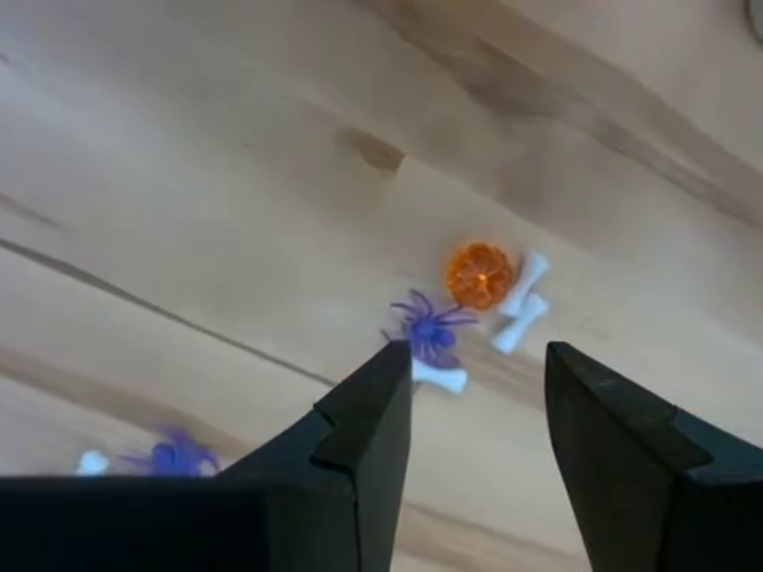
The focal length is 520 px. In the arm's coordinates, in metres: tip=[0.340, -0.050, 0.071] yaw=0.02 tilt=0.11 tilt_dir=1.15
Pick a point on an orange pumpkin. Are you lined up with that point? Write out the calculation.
Orange pumpkin: at (480, 274)
Spot straight below the gripper: (458, 278)
Offset right in the picture ≈ 0.007 m
Offset up in the picture ≈ 0.001 m
Picture right, in the arm's axes = (cos(yaw), sin(yaw)) = (cos(0.02), sin(0.02)) = (1.000, 0.020)
Picture up, in the arm's axes = (-sin(yaw), cos(yaw)) = (-0.020, 1.000)
Move = offset right × picture right + offset up × picture up = 0.007 × (1.000, 0.020) + 0.001 × (-0.020, 1.000) = (0.007, 0.001) m
Target = tip + move = (0.340, -0.050) + (0.007, 0.001) = (0.347, -0.049) m
Distance to move = √(0.007² + 0.001²) = 0.007 m
Lined up (within 0.02 m)? 0.007 < 0.02, so yes
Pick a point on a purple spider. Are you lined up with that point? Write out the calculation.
Purple spider: at (429, 331)
Spot straight below the gripper: (458, 278)
Offset right in the picture ≈ -0.010 m
Offset up in the picture ≈ -0.020 m
Picture right, in the arm's axes = (cos(yaw), sin(yaw)) = (cos(0.02), sin(0.02)) = (1.000, 0.020)
Picture up, in the arm's axes = (-sin(yaw), cos(yaw)) = (-0.020, 1.000)
Move = offset right × picture right + offset up × picture up = -0.010 × (1.000, 0.020) + (-0.020) × (-0.020, 1.000) = (-0.010, -0.020) m
Target = tip + move = (0.340, -0.050) + (-0.010, -0.020) = (0.330, -0.070) m
Distance to move = √((-0.010)² + (-0.020)²) = 0.022 m
Lined up (within 0.02 m)? 0.022 ≥ 0.02, so no
